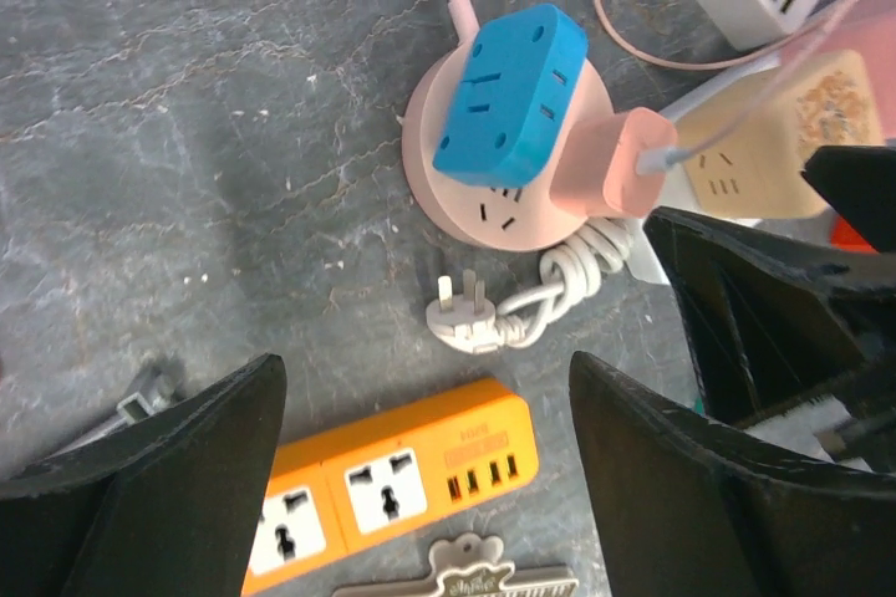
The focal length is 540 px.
Horizontally in the image, the white adapter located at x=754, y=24 is, relative to the pink plug located at x=600, y=189, to the right.
The pink plug located at x=600, y=189 is the target; the vertical direction the white adapter needs to travel in the image is down.
In the image, the white adapter is, relative to the blue plug located at x=513, y=96, on the right.
Vertical direction of the pink plug located at x=600, y=189 from the blue plug located at x=513, y=96 in the frame: down
the blue plug located at x=513, y=96 is the destination; in depth from the camera, the white adapter goes closer
